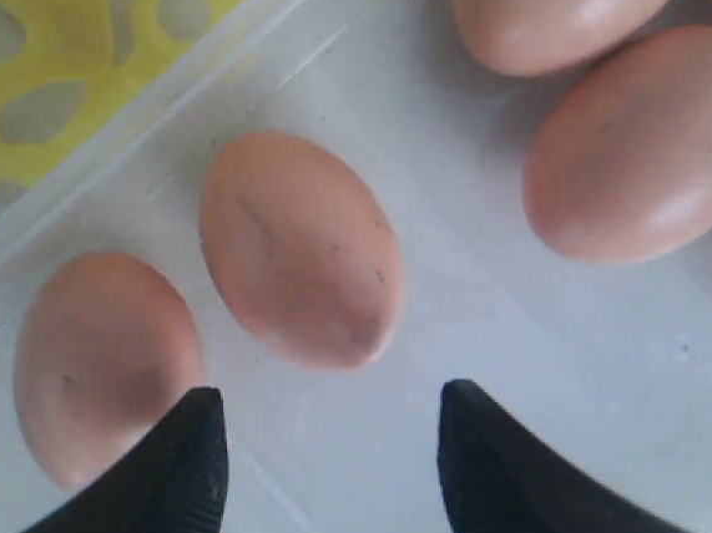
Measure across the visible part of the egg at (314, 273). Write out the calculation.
Physical size ≈ 5.9 cm
Endpoints: (237, 139), (365, 363)
Size in the image = sqrt((365 - 237)^2 + (363 - 139)^2) = 258 px
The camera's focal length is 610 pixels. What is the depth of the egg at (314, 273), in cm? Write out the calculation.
Depth = focal length * physical size / size in the image = 610 * 5.9 / 258 = 13.9 cm
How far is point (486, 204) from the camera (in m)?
0.168
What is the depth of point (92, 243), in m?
0.167
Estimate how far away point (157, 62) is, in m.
0.159
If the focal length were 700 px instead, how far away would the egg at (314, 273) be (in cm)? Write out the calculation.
Depth = focal length * physical size / size in the image = 700 * 5.9 / 258 = 16.0 cm
